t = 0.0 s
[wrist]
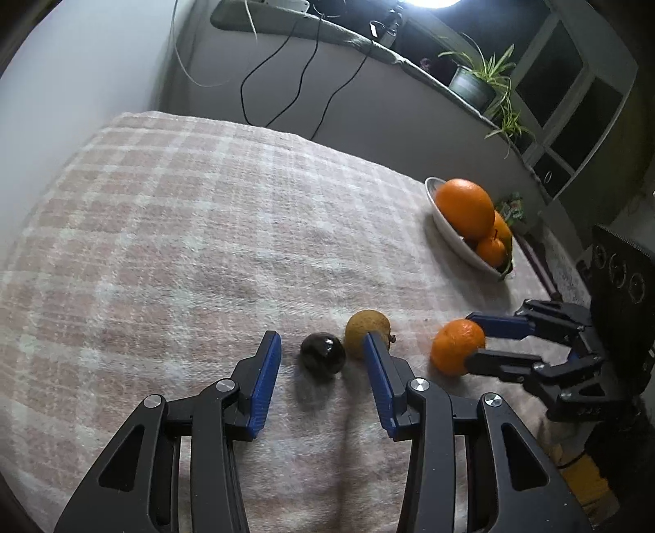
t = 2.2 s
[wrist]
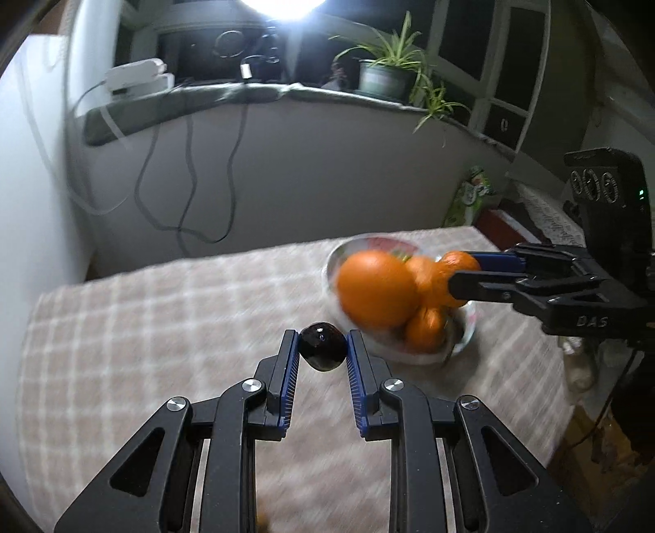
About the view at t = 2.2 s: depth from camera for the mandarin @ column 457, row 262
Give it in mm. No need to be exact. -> 155 millimeters
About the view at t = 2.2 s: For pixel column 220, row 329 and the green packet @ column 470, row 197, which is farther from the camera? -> the green packet @ column 470, row 197
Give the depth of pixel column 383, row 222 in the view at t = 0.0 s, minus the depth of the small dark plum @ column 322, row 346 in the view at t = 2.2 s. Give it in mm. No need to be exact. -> 138 millimeters
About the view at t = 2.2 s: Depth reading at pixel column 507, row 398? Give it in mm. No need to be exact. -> 196 millimeters
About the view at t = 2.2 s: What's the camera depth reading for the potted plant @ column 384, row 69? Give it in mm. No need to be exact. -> 490 millimeters
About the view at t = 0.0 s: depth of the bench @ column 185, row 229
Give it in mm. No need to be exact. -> 146 millimeters
